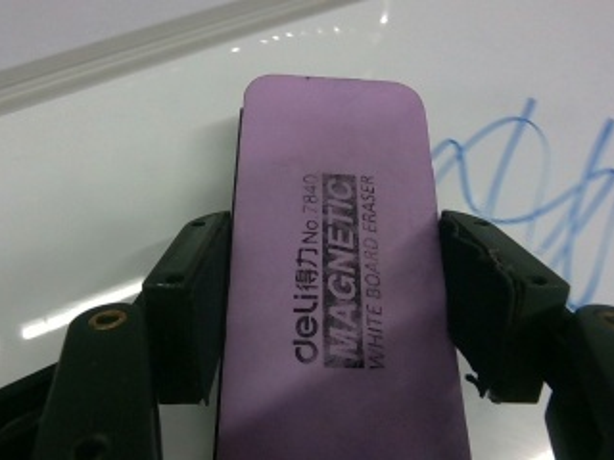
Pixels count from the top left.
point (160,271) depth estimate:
7.1 cm.
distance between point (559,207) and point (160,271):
13.1 cm.
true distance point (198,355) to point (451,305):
5.0 cm.
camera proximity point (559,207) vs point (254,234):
Point (254,234).
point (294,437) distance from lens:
7.3 cm.
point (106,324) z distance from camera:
6.5 cm.
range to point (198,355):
7.0 cm.
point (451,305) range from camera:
8.5 cm.
